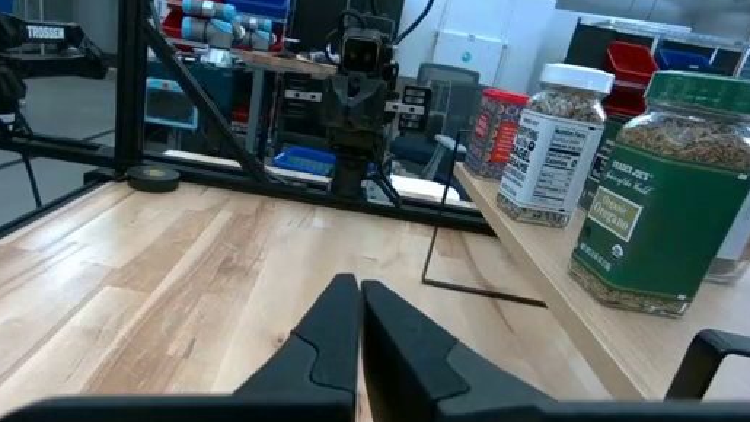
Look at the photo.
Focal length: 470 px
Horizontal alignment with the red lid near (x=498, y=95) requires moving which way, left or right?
Right.
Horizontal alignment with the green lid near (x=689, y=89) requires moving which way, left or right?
Right.
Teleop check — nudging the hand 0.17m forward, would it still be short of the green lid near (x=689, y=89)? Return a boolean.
false
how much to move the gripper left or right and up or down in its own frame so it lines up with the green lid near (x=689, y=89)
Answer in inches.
Move 5.7in to the right and 1.5in up.
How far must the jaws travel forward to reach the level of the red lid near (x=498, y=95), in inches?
About 13.7in, forward only.
